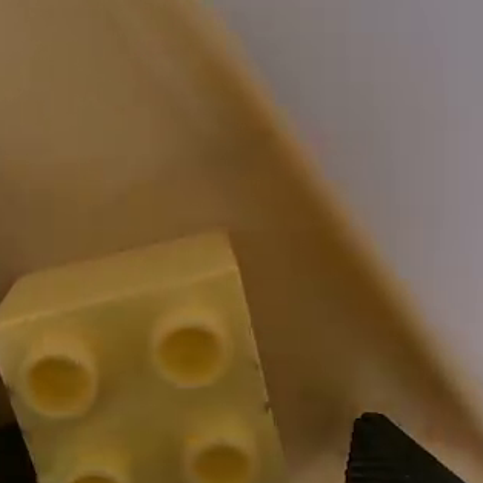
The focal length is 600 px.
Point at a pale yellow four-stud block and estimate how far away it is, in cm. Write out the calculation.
Pixel: (143, 393)
Edge pixels: (21, 429), (262, 371)
Apparent size = √((262 - 21)² + (429 - 371)²) = 248 px
Actual size ≈ 3.1 cm
Distance = focal length · actual size / apparent size = 600 · 3.1 / 248 = 7.5 cm
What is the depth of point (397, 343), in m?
0.097
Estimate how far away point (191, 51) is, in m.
0.084
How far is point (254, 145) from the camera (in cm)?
8.8
